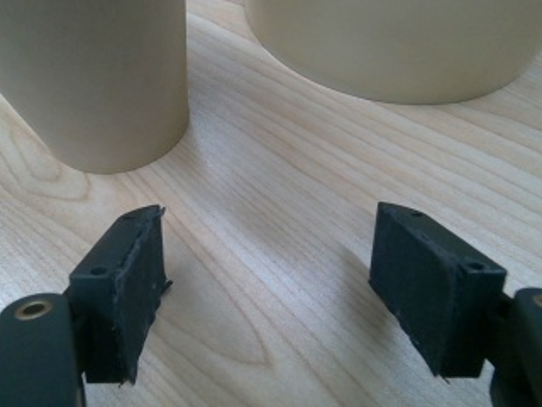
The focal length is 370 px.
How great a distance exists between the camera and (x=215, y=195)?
0.120 m

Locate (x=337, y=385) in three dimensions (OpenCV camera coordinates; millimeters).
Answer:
(17, 46, 94)

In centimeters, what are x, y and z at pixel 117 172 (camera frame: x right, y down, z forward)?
(-5.2, -1.1, 12.1)

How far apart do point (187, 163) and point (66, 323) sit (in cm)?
8.0

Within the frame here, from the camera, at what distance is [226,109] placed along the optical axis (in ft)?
0.461

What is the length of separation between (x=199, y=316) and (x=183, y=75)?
0.243 feet

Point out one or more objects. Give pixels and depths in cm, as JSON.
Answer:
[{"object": "paper cup", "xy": [75, 77], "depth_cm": 8.4}]

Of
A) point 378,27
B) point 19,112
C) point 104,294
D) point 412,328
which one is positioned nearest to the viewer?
point 104,294

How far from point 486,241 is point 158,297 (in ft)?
0.327

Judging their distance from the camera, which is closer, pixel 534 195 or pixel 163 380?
pixel 163 380

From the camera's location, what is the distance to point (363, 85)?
14.4 cm

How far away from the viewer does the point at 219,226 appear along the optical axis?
0.377 ft

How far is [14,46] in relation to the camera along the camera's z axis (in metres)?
0.074

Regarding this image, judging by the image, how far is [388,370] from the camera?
9.8cm

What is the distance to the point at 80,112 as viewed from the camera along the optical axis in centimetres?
9.5

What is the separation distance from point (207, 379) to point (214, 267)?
0.099ft

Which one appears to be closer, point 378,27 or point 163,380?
point 163,380

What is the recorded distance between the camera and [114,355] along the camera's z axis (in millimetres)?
60
